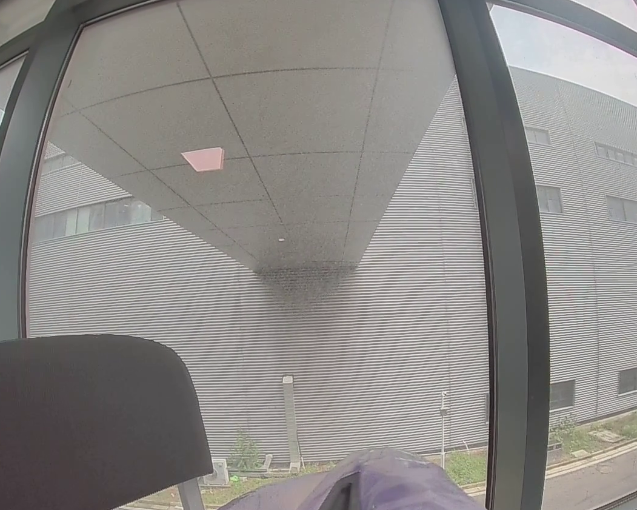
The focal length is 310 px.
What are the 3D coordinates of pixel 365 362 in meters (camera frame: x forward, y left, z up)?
(0.740, -0.113, -0.264)

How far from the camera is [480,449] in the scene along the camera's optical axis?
673 millimetres

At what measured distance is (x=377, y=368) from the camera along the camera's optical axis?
0.73 metres

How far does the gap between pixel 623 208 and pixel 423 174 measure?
739mm

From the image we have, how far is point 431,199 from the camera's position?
0.81m

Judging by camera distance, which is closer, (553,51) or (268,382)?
(268,382)

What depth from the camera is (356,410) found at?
71.6 cm

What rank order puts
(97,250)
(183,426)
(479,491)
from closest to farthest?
1. (183,426)
2. (479,491)
3. (97,250)

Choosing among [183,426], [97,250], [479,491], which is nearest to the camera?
[183,426]

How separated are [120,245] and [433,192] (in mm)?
879

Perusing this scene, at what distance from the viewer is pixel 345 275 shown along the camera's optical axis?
78.5 cm

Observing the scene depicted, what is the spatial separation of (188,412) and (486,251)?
76.6 centimetres

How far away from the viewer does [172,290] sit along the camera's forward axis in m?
0.81

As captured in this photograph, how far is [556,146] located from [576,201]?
0.19 metres

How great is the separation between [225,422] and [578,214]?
3.896 ft

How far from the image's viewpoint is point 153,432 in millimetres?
336

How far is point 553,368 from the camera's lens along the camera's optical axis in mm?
694

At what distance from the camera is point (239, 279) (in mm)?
799

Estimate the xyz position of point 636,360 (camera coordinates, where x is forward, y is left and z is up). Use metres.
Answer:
(0.673, -1.039, -0.300)

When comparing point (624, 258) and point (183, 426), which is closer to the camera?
point (183, 426)

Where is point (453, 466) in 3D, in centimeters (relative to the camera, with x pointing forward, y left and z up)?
(67.0, -35.7, -56.2)

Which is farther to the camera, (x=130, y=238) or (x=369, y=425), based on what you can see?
(x=130, y=238)

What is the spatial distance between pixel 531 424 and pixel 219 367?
2.538 ft
